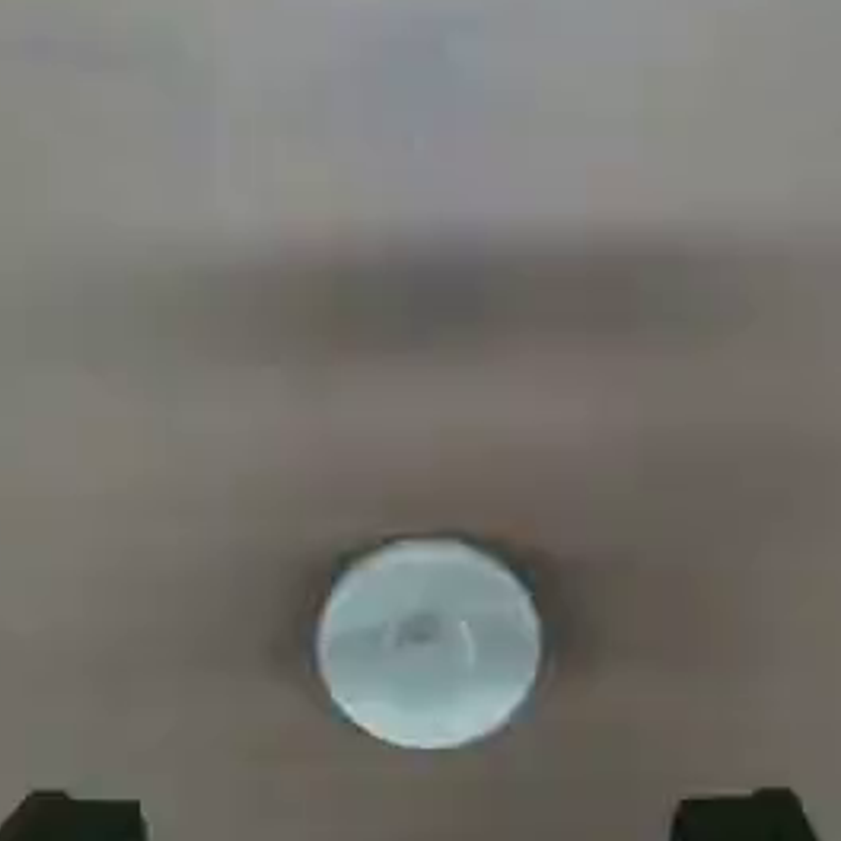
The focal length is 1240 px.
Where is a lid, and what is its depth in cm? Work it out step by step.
Position in the image: (425, 645)
Edge pixels: (313, 645), (543, 645)
Apparent size = 543 - 313 = 230 px
True size ~ 6.3 cm
Depth = focal length * true size / apparent size = 1240 * 6.3 / 230 = 34.0 cm
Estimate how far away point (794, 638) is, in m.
0.350
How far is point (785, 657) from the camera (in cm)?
35.1
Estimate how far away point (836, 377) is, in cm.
33.3
